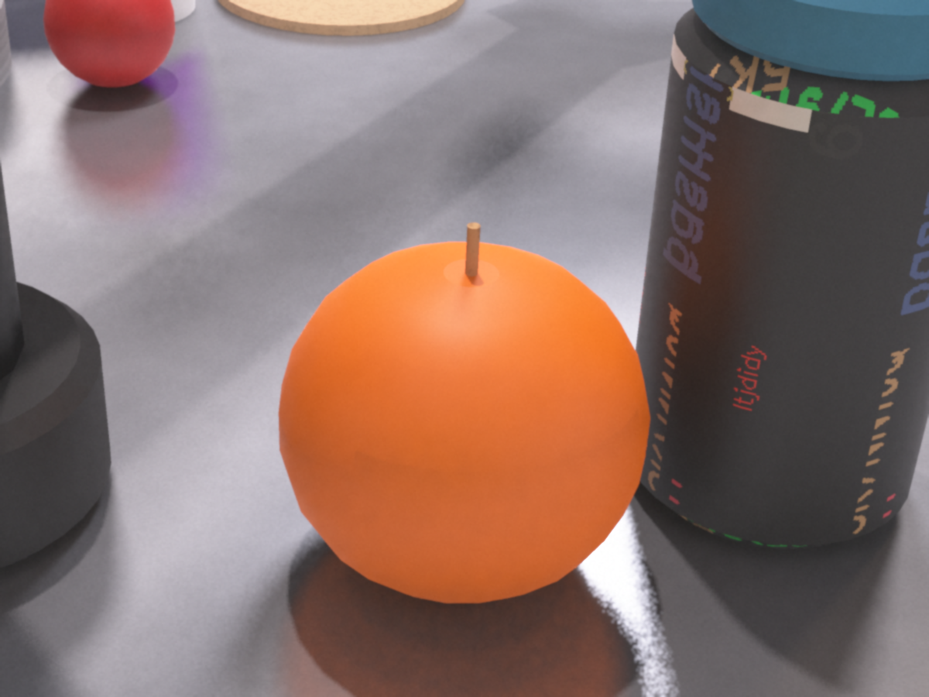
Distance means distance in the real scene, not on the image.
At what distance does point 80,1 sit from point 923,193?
0.307m

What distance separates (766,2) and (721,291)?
5.8 cm

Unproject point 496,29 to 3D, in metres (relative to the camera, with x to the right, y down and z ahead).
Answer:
(0.012, -0.120, 0.587)

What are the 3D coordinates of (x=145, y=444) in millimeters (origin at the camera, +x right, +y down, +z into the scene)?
(-74, 22, 361)

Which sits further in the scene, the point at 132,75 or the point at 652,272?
the point at 132,75

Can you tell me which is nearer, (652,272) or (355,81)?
(652,272)

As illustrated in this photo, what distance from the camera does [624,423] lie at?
0.294 meters

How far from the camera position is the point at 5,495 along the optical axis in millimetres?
309

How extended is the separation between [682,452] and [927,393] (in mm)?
52

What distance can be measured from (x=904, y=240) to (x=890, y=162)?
0.058ft

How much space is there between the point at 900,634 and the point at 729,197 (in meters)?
0.098

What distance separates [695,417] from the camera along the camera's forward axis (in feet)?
1.062

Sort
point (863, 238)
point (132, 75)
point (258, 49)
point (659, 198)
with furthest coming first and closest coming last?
point (258, 49) > point (132, 75) > point (659, 198) > point (863, 238)

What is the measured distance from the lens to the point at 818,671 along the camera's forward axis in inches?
12.12

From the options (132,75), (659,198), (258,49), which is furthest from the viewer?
(258,49)

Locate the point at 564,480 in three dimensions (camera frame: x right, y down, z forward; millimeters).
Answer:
(18, 24, 285)

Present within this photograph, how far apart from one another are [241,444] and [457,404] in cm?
9.8

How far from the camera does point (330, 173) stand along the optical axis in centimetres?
48.1

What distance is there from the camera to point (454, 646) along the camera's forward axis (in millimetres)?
309

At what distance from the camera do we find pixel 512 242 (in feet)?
1.473

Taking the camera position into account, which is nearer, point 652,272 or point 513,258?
point 513,258

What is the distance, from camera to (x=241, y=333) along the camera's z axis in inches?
15.84

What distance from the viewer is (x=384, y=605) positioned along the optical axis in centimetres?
31.9
